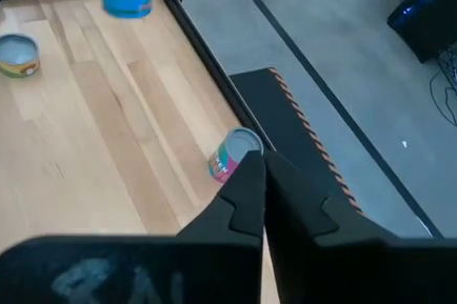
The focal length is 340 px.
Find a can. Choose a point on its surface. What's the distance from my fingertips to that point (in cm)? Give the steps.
Where the fingertips would meet: at (259, 169), depth ≈ 10.9 cm
Can: at (241, 141), depth ≈ 53.3 cm
Ahead = object depth - fingertip depth = 53.3 - 10.9 = 42.4 cm
Right of the fingertips ≈ 1.4 cm
Down from the fingertips ≈ 2.8 cm
Total distance = √(ahead² + right² + down²) = √(42.4² + 1.4² + 2.8²) = 42.5 cm
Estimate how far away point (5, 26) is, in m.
0.58
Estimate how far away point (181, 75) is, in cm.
65.9
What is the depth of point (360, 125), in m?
2.06
